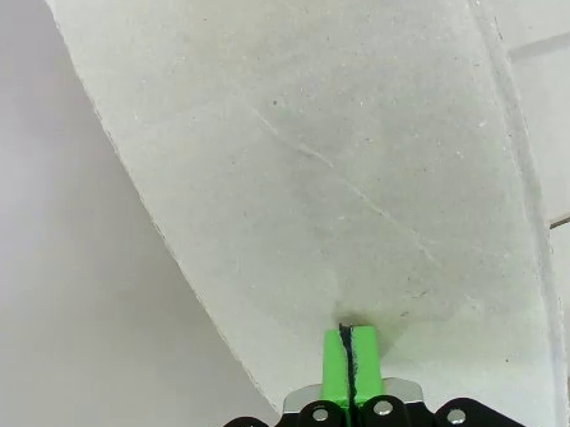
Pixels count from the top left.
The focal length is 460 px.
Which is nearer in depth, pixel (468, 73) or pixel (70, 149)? pixel (468, 73)
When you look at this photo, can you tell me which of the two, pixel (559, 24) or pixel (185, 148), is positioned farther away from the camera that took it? pixel (559, 24)
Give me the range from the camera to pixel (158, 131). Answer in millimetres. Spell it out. one hundred twenty-five millimetres
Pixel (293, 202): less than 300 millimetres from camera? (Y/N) Y
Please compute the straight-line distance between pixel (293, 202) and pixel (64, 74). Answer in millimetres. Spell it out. one hundred forty-seven millimetres
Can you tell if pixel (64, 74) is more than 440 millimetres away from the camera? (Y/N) N
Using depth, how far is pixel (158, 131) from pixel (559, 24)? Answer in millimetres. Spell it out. one hundred eighty millimetres
